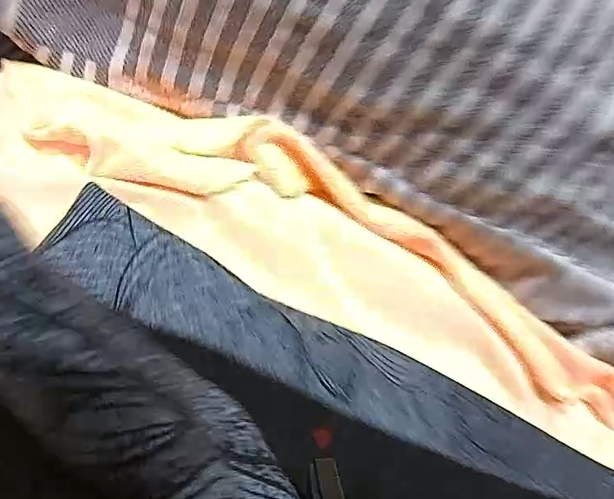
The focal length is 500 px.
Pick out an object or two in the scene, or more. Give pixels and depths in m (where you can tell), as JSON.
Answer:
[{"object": "peach sheet", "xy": [346, 247], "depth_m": 0.232}, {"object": "pants", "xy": [102, 377]}]

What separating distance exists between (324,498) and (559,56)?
185 mm

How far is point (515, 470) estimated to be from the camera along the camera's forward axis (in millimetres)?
232

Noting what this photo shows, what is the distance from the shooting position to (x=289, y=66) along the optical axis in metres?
0.200

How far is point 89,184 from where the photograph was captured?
181 mm

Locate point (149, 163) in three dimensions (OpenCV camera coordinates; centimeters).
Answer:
(-6.5, -3.8, 20.1)

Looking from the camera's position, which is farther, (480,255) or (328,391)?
(480,255)

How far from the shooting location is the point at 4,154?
0.173m

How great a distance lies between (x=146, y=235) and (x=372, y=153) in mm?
106

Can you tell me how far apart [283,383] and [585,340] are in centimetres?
20.6

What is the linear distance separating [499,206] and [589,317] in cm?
10.1

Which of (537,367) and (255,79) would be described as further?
(537,367)

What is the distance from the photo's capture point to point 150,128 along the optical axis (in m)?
0.207

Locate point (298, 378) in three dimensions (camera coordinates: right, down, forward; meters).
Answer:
(-0.003, 0.048, 0.184)

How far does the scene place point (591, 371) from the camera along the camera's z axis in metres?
0.286

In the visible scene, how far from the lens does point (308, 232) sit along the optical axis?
0.225 metres

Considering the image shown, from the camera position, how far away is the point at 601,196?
0.686 ft
